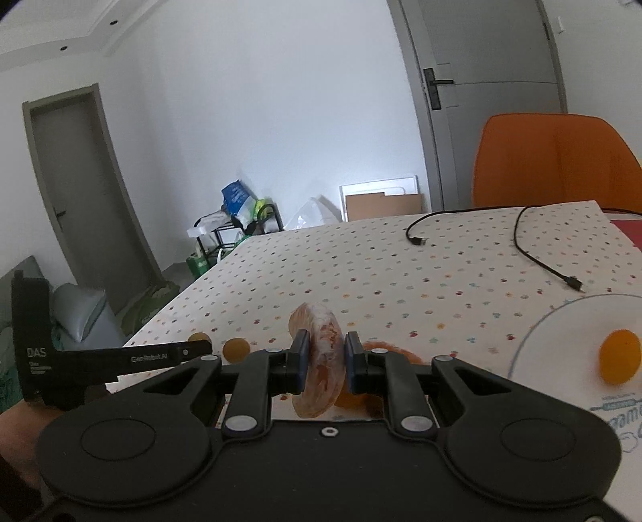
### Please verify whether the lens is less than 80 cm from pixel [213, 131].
no

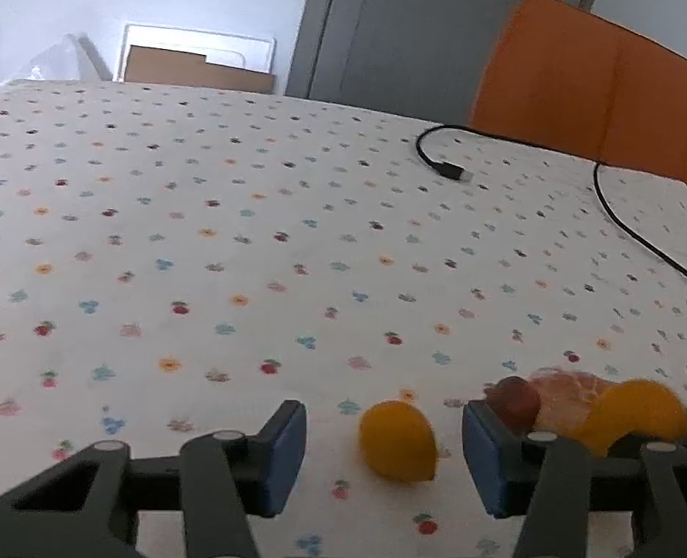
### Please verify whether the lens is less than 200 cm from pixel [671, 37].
yes

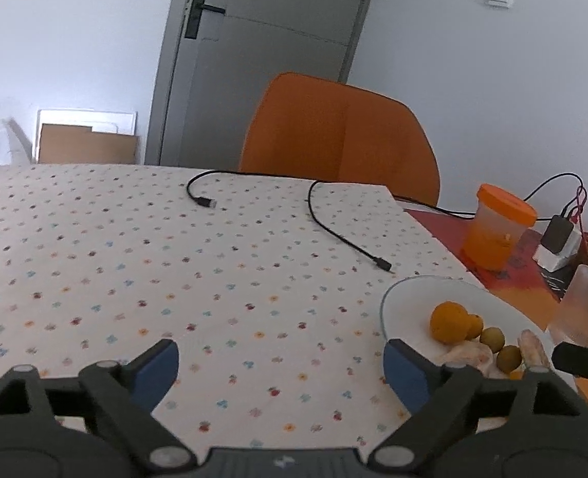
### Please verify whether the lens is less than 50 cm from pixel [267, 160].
no

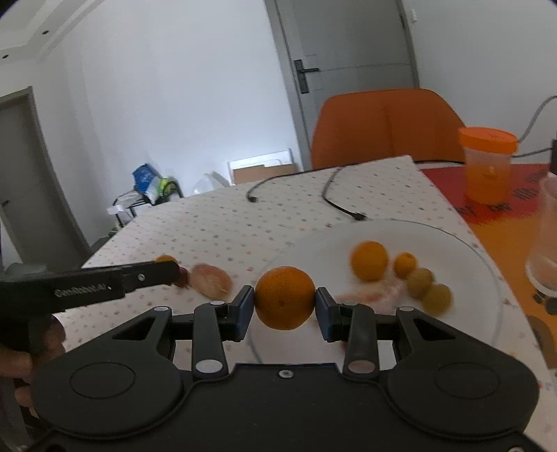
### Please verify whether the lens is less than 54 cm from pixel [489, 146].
yes

